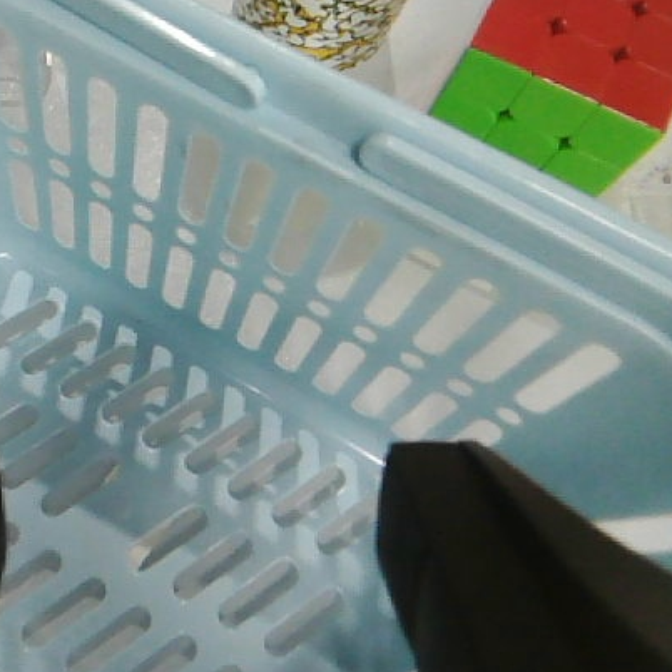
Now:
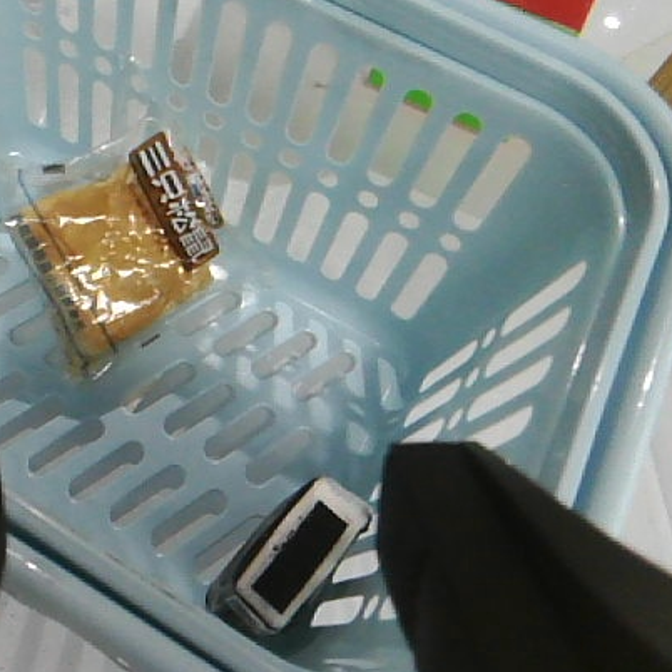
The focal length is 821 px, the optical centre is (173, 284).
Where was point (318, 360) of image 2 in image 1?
[348, 502]
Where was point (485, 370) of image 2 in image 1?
hidden
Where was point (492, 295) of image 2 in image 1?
[558, 487]
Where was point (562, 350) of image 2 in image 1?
hidden
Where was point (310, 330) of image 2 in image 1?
[338, 464]
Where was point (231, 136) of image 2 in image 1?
[251, 276]
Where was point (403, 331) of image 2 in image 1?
hidden
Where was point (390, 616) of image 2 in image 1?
out of view
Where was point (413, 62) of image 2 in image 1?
[479, 255]
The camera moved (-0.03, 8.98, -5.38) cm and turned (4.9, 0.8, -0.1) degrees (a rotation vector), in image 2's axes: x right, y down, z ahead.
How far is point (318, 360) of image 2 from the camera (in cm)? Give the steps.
Same point in image 1: (348, 502)
Lens distortion: small
Corrected for the turn = (348, 502) rotated by (-4.9, -0.8, 0.1) degrees = (340, 579)
Disparity in y = 579 - 360 = 219 px
Pixels from centre = 579 - 284 = 295 px
Depth = (focal length * move down - pixels from centre * move ahead) / disparity = (821 * 8.98 - 295 * (-5.38)) / 219 = (7372.58 - (-1587.1)) / 219 = 8959.68 / 219 = 40.9 cm
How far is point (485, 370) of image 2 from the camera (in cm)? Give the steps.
Same point in image 1: hidden, so can't triangulate
Estimated depth: about 30.8 cm
